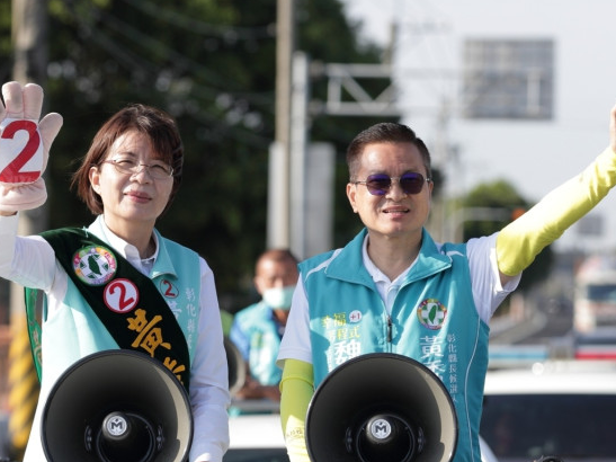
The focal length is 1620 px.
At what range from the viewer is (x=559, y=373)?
10098 millimetres

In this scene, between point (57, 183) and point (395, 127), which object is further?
point (57, 183)

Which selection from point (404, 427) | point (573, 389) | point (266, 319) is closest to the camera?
point (404, 427)

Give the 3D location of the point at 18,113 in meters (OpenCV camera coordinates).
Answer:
(-0.66, -0.27, 3.69)

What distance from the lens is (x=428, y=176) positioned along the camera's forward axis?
4.20 metres

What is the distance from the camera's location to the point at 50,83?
3084cm

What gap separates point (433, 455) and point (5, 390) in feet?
63.3

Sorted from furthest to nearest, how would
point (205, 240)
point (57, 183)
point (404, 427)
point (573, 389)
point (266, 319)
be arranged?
point (205, 240) → point (57, 183) → point (573, 389) → point (266, 319) → point (404, 427)

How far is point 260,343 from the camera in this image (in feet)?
26.8

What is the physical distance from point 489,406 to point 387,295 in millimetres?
5713

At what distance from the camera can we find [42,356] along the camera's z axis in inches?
160

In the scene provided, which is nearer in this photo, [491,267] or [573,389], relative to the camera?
[491,267]

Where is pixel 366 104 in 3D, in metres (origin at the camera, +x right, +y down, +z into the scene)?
(1.20, -2.59, 33.19)

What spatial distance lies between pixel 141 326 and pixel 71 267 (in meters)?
0.22

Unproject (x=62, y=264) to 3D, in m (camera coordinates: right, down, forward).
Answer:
(-0.60, 0.08, 3.95)

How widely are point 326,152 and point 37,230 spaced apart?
38.1 ft

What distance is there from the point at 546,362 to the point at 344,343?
7.27 meters

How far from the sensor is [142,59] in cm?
3349

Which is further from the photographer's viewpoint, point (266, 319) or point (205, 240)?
point (205, 240)

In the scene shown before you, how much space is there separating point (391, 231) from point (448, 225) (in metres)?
73.8

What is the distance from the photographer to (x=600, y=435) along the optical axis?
958 cm

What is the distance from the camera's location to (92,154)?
416 cm

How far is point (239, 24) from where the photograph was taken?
1439 inches
